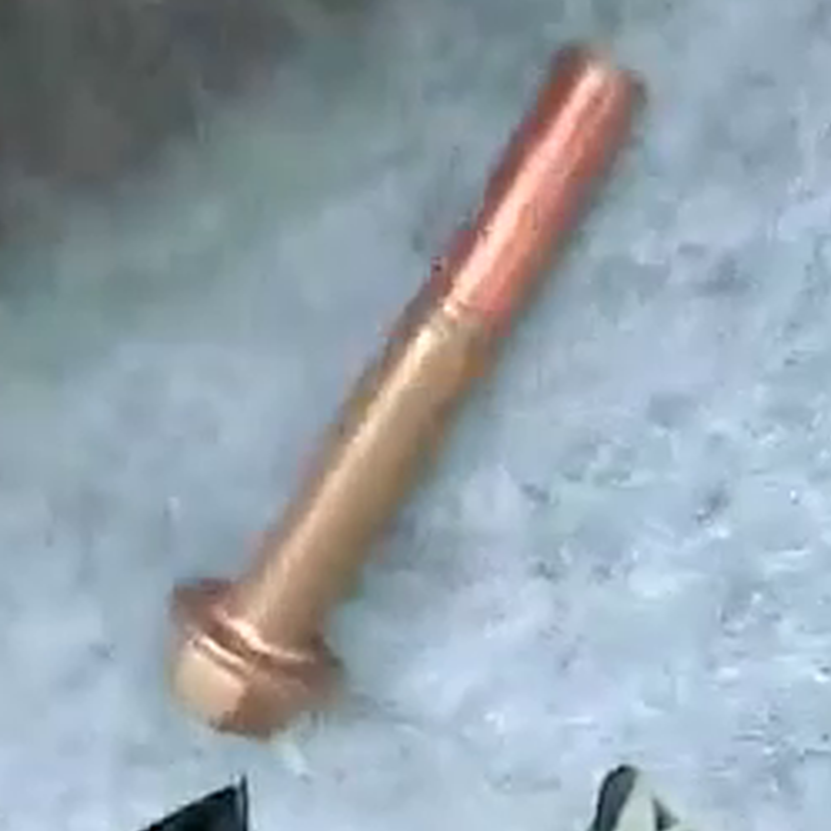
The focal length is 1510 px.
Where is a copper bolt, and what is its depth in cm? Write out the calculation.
Pixel: (408, 405)
Edge pixels: (211, 722), (575, 50)
Apparent span = √((575 − 211)² + (722 − 50)²) = 764 px
True span ≈ 7.0 cm
Distance = focal length × true span ÷ apparent span = 1510 × 7.0 ÷ 764 = 13.8 cm
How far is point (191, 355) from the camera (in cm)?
13.7
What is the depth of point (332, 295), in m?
0.134
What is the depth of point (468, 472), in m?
0.143
